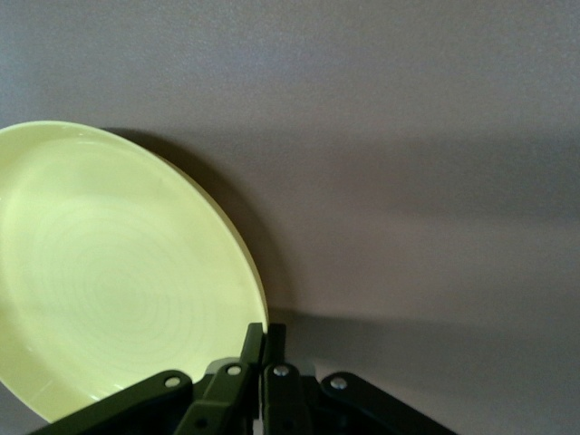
Less than 5.1 centimetres from the camera: is that where the point at <325, 34> is? (yes/no)
Answer: no
What's nearer the camera in this picture, the yellow plate located at <109, 272> or the point at <449, 188>?
Answer: the point at <449, 188>
How far does the point at <130, 96> lie from the point of view of this shot?
Answer: ~14.9 centimetres
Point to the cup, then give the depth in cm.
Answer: This photo doesn't show any cup.
